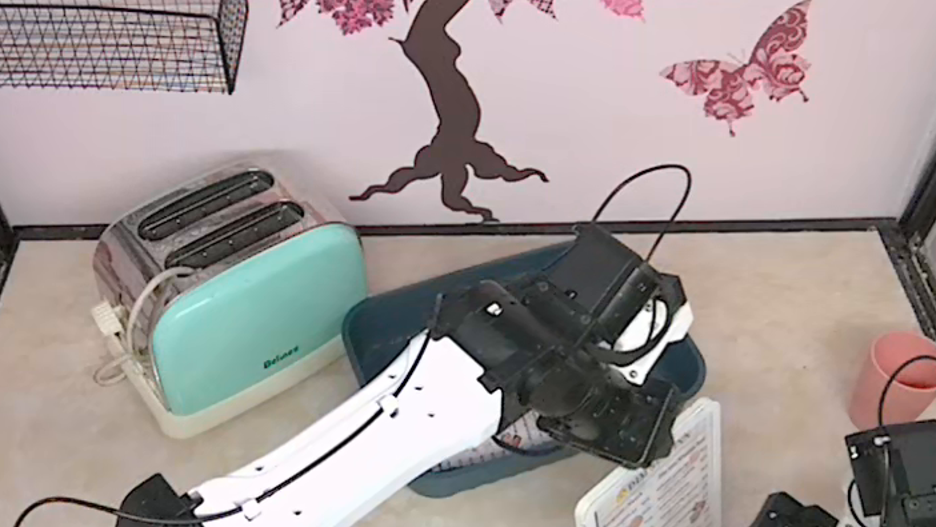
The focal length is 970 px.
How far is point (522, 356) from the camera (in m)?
0.563
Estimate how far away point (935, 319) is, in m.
1.202
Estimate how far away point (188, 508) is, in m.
0.500
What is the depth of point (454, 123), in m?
1.176
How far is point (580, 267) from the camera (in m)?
0.625
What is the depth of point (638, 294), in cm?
63.5
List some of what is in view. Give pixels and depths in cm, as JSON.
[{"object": "black wire basket", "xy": [154, 8], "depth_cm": 81.5}, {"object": "white toaster power cord", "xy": [122, 367], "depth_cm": 106.4}]
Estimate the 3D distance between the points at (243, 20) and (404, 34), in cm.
19.3
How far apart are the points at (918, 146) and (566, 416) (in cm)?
80.6
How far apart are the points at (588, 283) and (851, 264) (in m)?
0.776
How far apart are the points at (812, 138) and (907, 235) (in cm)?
19.2
